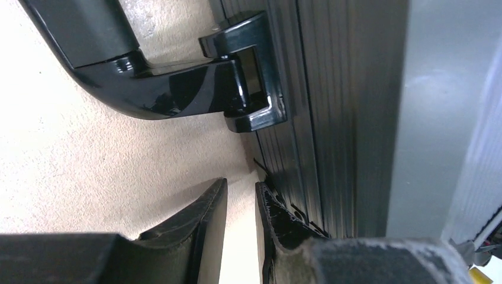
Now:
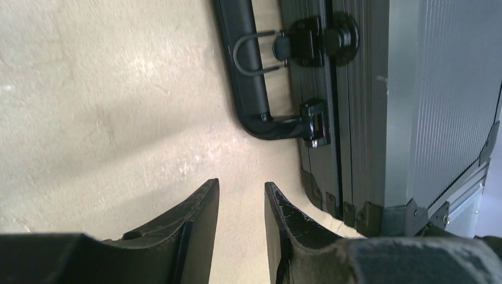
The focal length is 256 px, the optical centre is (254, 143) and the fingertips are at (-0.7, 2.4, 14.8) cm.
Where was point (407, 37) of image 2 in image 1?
out of view
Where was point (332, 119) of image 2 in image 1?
[284, 61]
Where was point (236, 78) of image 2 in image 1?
out of view
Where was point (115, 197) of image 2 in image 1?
out of view
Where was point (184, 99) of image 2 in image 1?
out of view
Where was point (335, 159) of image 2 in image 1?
[296, 149]
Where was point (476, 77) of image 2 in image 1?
out of view
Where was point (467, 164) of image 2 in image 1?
out of view
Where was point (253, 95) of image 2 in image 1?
[73, 15]
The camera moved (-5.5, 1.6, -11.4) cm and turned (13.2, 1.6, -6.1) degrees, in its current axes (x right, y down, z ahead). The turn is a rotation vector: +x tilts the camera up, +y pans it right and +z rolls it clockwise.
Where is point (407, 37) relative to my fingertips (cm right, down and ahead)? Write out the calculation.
Same point in image 1: out of view, so can't triangulate
Estimated depth ≈ 14.8 cm
Right of the camera ≈ 9.0 cm
Down from the camera ≈ -6.2 cm
Offset = (right, down, depth) − fingertips = (9.0, -6.2, 14.8) − (-0.7, 2.4, 14.8) = (9.7, -8.6, 0.0) cm
Between the fingers? no
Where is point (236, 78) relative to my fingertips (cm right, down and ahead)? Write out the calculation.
Same point in image 1: out of view, so can't triangulate
Estimated depth ≈ 19.0 cm
Right of the camera = (x − centre x) × depth ÷ focal length = (236 − 254) × 19.0 ÷ 256 = -1.3 cm
Down from the camera = (y − centre y) × depth ÷ focal length = (78 − 143) × 19.0 ÷ 256 = -4.8 cm
Offset = (right, down, depth) − fingertips = (-1.3, -4.8, 19.0) − (-0.7, 2.4, 14.8) = (-0.6, -7.2, 4.2) cm
Between the fingers? no
